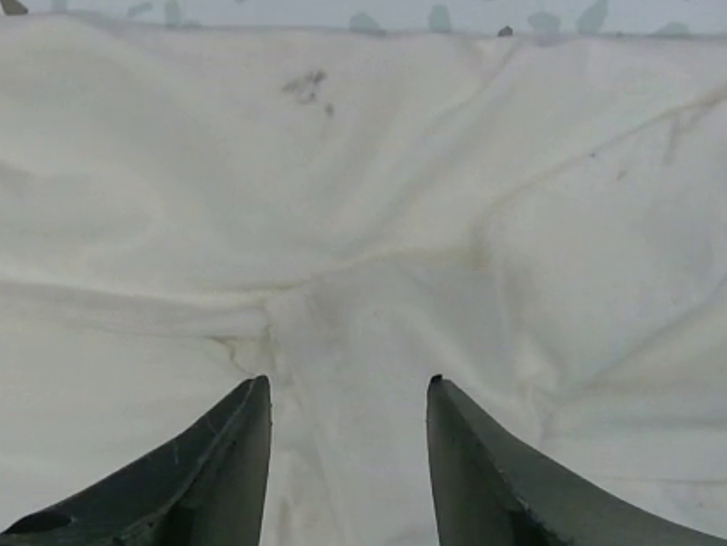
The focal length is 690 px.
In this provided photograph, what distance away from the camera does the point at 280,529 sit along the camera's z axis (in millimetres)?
282

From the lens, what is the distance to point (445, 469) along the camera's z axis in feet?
0.399

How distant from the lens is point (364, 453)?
27.6 centimetres

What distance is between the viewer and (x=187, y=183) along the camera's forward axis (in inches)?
10.86

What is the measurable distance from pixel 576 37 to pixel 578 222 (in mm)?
67

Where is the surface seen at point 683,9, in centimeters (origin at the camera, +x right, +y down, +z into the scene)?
(11.4, -9.4, 25.2)

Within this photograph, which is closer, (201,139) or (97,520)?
(97,520)

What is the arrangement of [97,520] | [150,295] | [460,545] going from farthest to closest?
[150,295], [460,545], [97,520]

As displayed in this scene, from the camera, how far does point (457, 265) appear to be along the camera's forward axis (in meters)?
0.267

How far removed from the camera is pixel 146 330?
11.10 inches

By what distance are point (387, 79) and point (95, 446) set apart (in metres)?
0.193

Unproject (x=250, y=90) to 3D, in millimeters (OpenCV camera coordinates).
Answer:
(-44, -70, 270)

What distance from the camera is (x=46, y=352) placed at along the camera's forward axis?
11.33 inches

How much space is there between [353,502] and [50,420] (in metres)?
0.135

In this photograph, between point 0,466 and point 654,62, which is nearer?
point 654,62

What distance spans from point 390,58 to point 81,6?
0.125m

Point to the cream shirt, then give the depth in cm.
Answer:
(130,234), 28.0 cm

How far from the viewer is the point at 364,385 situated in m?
0.274
